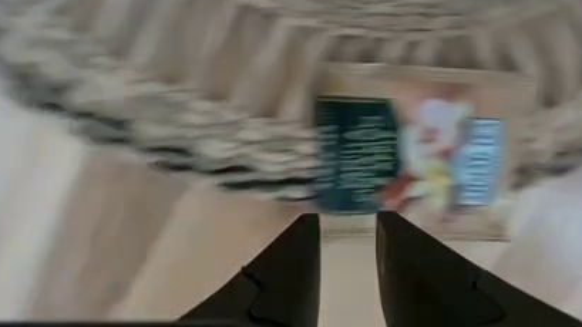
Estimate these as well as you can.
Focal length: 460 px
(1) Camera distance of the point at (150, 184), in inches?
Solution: around 6.5 inches
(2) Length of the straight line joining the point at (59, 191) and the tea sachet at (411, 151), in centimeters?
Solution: around 12.7 centimeters
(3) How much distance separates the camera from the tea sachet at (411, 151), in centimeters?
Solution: around 17.2 centimeters
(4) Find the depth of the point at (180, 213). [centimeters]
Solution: around 17.2 centimeters
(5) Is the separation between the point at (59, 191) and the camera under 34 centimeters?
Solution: yes
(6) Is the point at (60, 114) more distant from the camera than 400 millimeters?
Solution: no
